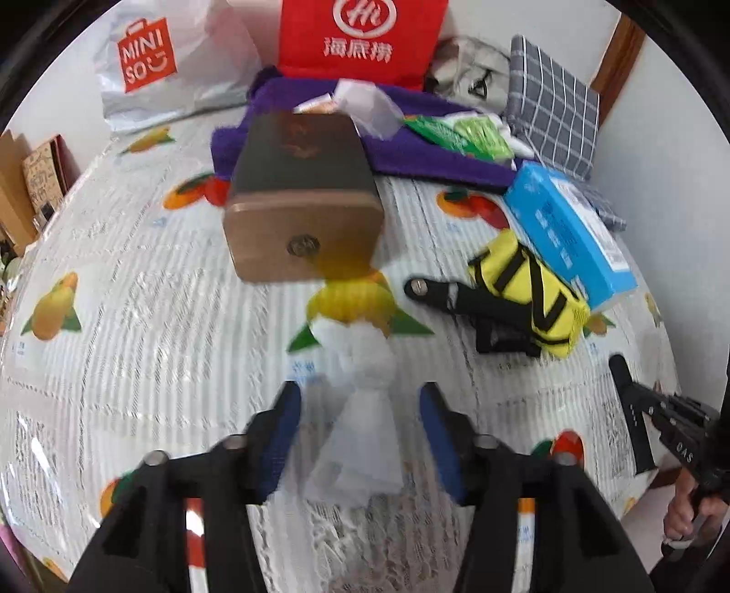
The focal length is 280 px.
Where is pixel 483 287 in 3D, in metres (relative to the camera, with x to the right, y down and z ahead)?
(0.084, -0.020, 0.178)

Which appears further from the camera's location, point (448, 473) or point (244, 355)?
point (244, 355)

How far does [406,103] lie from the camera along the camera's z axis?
12.63 inches

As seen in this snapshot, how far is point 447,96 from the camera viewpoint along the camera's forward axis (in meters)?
0.347

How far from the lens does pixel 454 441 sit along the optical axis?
2.87 inches

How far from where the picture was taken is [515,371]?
0.545 ft

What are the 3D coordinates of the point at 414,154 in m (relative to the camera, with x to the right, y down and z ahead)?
(0.048, -0.143, 0.215)

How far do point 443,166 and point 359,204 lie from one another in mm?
153

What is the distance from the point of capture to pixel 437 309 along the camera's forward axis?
0.179 metres

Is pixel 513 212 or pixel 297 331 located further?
pixel 513 212

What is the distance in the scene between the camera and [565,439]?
14.9 cm

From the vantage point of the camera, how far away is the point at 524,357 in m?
0.172

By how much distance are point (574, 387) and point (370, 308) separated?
0.174 meters

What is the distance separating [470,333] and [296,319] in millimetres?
110

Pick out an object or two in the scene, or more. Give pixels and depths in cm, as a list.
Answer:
- blue tissue pack [570, 229]: 18.9 cm
- brown wooden box [301, 200]: 11.8 cm
- bench [137, 319]: 13.6 cm

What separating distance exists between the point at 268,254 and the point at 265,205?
0.032 metres

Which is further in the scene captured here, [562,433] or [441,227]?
[441,227]

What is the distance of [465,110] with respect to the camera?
335 mm
